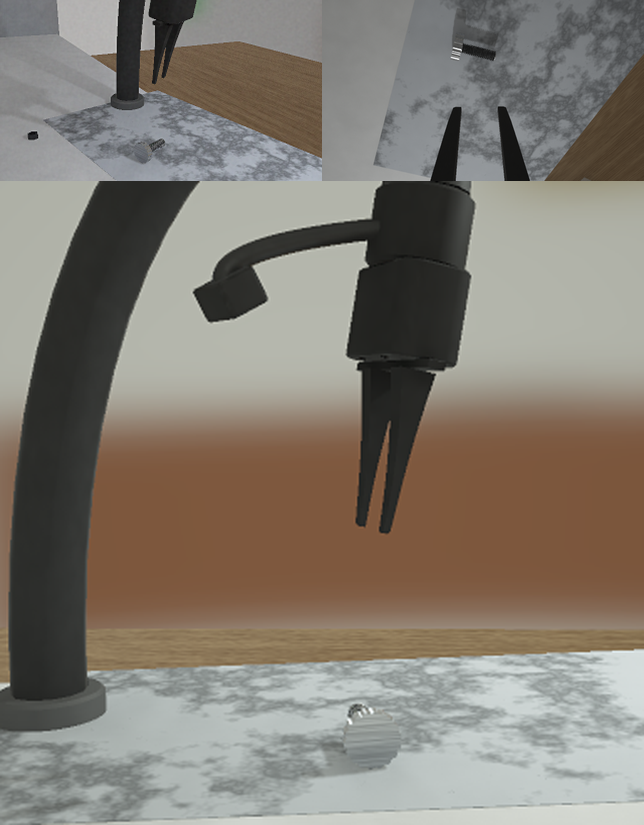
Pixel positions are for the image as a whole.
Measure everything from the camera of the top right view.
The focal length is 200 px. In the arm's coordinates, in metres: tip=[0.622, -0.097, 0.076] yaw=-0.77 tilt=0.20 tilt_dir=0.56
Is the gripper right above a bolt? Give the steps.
Bolt: at (470, 50)
Going straight down, the gripper lands at: (474, 54)
Offset right in the picture ≈ -0.006 m
Offset up in the picture ≈ 0.014 m
Picture right, in the arm's axes = (cos(yaw), sin(yaw)) = (cos(-0.77), sin(-0.77)) = (0.718, -0.696)
Picture up, in the arm's axes = (-sin(yaw), cos(yaw)) = (0.696, 0.718)
Move = offset right × picture right + offset up × picture up = -0.006 × (0.718, -0.696) + 0.014 × (0.696, 0.718) = (0.005, 0.014) m
Target = tip + move = (0.622, -0.097) + (0.005, 0.014) = (0.627, -0.083) m
Distance to move = √(0.005² + 0.014²) = 0.015 m
Lined up (within 0.02 m)? 0.015 < 0.02, so yes
